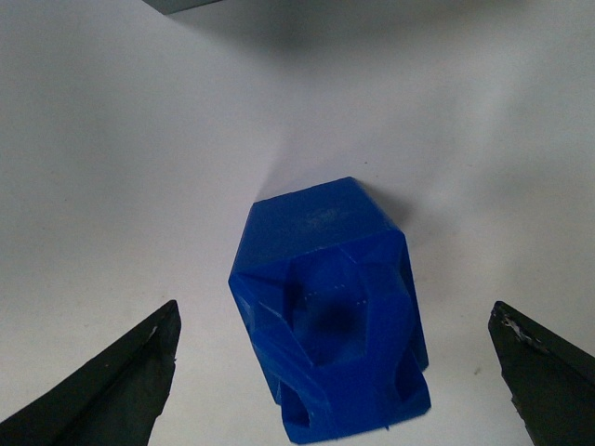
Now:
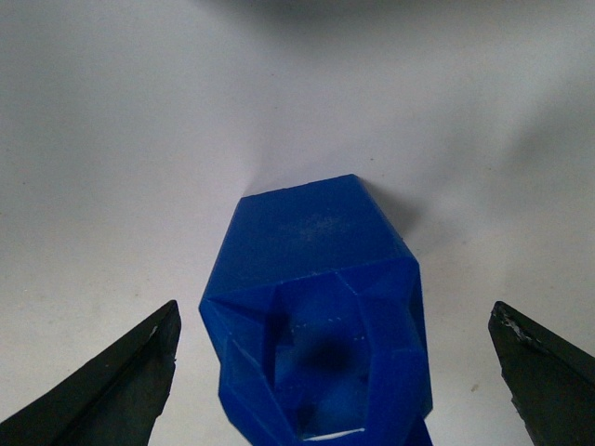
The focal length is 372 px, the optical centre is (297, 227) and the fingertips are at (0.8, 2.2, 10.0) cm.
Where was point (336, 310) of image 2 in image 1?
[340, 279]
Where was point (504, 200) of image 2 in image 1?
[488, 193]
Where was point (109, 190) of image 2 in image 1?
[138, 203]
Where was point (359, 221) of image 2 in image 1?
[355, 209]
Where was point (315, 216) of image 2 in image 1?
[319, 209]
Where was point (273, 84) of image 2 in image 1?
[278, 103]
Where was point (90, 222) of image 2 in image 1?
[122, 232]
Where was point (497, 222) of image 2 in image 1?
[484, 213]
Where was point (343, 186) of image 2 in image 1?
[342, 185]
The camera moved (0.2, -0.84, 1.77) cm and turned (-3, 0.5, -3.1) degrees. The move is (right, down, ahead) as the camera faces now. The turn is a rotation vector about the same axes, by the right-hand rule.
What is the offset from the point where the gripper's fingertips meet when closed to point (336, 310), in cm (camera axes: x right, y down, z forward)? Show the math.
In image 1: (340, 279)
Lens distortion: small
Corrected for the turn = (340, 279) rotated by (3, -0.5, 3.1) degrees = (334, 261)
Parallax in y = 261 − 310 = -49 px
Pixels from centre = 261 − 227 = 34 px
Depth = (focal length × move down − pixels from centre × move ahead) / parallax = (372 × (-0.84) − 34 × 1.77) / (-49) = (-312.48 − 60.18) / (-49) = -372.66 / (-49) = 7.6 cm
Right of the camera = (x − centre x) × depth / focal length = (336 − 297) × 7.6 / 372 = 0.8 cm
Down from the camera = (y − centre y) × depth / focal length = (310 − 227) × 7.6 / 372 = 1.7 cm
Offset = (right, down, depth) − fingertips = (0.8, 1.7, 7.6) − (0.8, 2.2, 10.0) = (0.0, -0.5, -2.4) cm
Would the fingertips close on that exact spot? maybe
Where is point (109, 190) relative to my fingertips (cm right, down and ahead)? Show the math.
In image 1: (138, 203)
Lens distortion: small
Corrected for the turn = (138, 203) rotated by (3, -0.5, 3.1) degrees = (135, 174)
Parallax in x = 135 − 109 = 26 px
Pixels from centre = 135 − 297 = -162 px
Depth = (focal length × move right − pixels from centre × move ahead) / parallax = (372 × 0.2 − (-162) × 1.77) / 26 = (74.4 − (-286.74)) / 26 = 361.14 / 26 = 13.9 cm
Right of the camera = (x − centre x) × depth / focal length = (109 − 297) × 13.9 / 372 = -7.0 cm
Down from the camera = (y − centre y) × depth / focal length = (190 − 227) × 13.9 / 372 = -1.4 cm
Offset = (right, down, depth) − fingertips = (-7.0, -1.4, 13.9) − (0.8, 2.2, 10.0) = (-7.8, -3.6, 3.9) cm
Would the fingertips close on that exact spot? no
